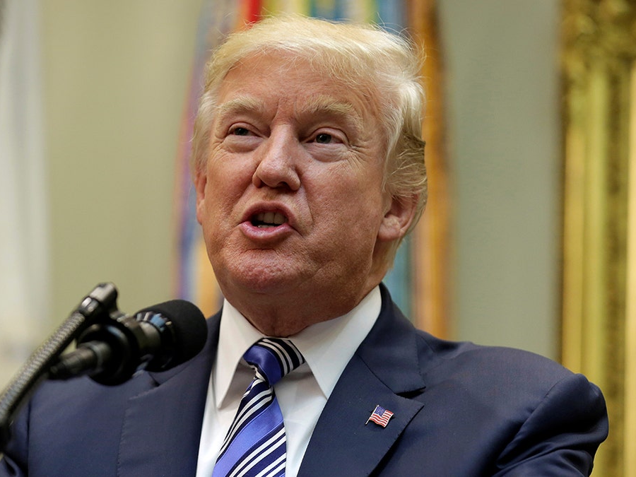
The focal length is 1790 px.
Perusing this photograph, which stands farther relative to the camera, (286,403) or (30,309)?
(30,309)

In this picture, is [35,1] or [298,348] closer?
[298,348]

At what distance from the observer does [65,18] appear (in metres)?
9.38

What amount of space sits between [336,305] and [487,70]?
4106 millimetres

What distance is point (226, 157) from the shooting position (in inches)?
155

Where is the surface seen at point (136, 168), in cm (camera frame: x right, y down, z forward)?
(-92, -35, 903)

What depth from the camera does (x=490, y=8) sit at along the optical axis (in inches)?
312

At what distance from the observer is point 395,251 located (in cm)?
432

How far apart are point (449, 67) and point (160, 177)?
186 centimetres

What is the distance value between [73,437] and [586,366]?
3601mm

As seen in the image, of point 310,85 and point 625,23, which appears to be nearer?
point 310,85

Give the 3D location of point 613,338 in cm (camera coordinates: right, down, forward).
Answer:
(117, 40, 712)

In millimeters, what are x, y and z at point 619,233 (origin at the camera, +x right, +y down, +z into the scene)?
(1203, -20, 7136)

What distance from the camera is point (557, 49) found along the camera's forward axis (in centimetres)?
756

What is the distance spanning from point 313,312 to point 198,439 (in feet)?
1.21

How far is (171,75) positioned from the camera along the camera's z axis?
9035 mm

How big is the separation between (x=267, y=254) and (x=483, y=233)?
4.21 m

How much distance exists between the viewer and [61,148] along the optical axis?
9.26 meters

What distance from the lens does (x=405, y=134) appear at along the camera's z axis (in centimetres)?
422

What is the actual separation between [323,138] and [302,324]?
409 millimetres

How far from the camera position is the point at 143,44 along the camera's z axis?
915cm
